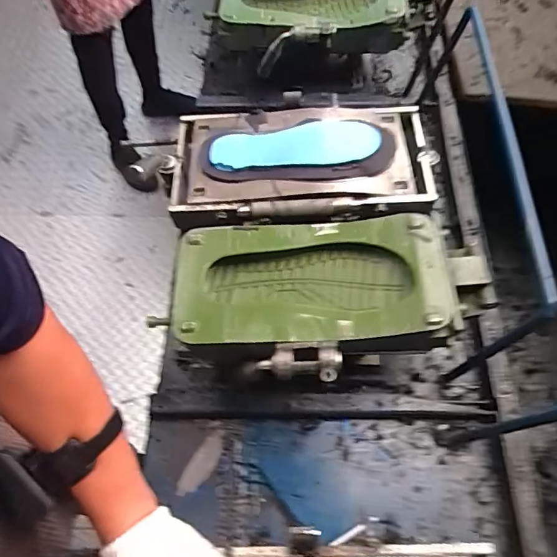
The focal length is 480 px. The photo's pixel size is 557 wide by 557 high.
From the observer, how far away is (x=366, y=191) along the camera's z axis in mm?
680

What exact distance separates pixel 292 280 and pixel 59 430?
1.118 ft

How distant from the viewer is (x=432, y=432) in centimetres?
67.7

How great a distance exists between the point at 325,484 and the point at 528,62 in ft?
3.200

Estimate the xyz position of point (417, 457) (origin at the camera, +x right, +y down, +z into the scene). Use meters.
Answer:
(0.193, 0.248, 0.663)

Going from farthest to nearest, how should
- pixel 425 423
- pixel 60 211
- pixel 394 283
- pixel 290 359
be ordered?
pixel 60 211, pixel 425 423, pixel 394 283, pixel 290 359

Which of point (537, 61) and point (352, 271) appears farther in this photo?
point (537, 61)

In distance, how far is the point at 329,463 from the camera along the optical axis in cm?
66.0

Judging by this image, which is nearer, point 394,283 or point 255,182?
point 394,283

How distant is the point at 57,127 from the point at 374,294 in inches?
79.05

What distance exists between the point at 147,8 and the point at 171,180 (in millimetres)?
1388

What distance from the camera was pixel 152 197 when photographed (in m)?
1.813

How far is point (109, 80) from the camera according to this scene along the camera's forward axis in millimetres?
1654

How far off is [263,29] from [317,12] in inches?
5.45

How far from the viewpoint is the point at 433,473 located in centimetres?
65.2

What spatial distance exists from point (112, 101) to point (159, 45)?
0.846 metres

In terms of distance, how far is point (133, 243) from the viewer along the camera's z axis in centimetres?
172.6

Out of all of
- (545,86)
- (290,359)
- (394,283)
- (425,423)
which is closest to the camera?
(290,359)

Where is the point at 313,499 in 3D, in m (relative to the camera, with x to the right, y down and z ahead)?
(0.047, 0.297, 0.640)

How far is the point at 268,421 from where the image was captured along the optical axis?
2.267ft

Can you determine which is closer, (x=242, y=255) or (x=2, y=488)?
(x=2, y=488)

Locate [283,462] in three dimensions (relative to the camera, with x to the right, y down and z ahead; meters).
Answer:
(0.007, 0.256, 0.664)

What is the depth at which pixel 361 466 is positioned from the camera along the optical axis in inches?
25.97
